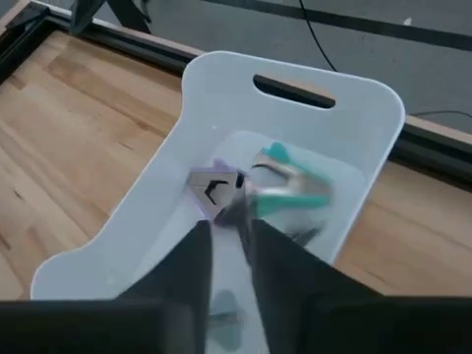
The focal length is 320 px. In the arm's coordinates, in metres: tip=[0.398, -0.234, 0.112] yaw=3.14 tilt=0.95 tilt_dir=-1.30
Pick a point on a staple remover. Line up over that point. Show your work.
Staple remover: at (216, 187)
Spot straight below the gripper: (284, 299)
Offset right in the image ~ -0.036 m
Offset up in the image ~ 0.079 m
Image right, in the arm's axes = (cos(yaw), sin(yaw)) = (cos(3.14), sin(3.14)) = (-1.000, 0.002)
Image up, in the arm's axes = (-sin(yaw), cos(yaw)) = (-0.002, -1.000)
Move = offset right * image right + offset up * image up = -0.036 * (-1.000, 0.002) + 0.079 * (-0.002, -1.000) = (0.036, -0.079) m
Target = tip + move = (0.398, -0.234) + (0.036, -0.079) = (0.434, -0.313) m
Length of the move = sqrt(0.036**2 + (-0.079)**2) = 0.087 m
Already lined up (within 0.02 m)? 0.087 >= 0.02, so no
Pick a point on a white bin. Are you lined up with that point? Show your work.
White bin: at (337, 79)
Spot straight below the gripper: (284, 299)
Offset right in the image ~ 0.055 m
Offset up in the image ~ 0.102 m
Image right, in the arm's axes = (cos(yaw), sin(yaw)) = (cos(3.14), sin(3.14)) = (-1.000, 0.002)
Image up, in the arm's axes = (-sin(yaw), cos(yaw)) = (-0.002, -1.000)
Move = offset right * image right + offset up * image up = 0.055 * (-1.000, 0.002) + 0.102 * (-0.002, -1.000) = (-0.055, -0.102) m
Target = tip + move = (0.398, -0.234) + (-0.055, -0.102) = (0.343, -0.336) m
Length of the move = sqrt((-0.055)**2 + (-0.102)**2) = 0.116 m
Lined up (within 0.02 m)? 0.116 >= 0.02, so no
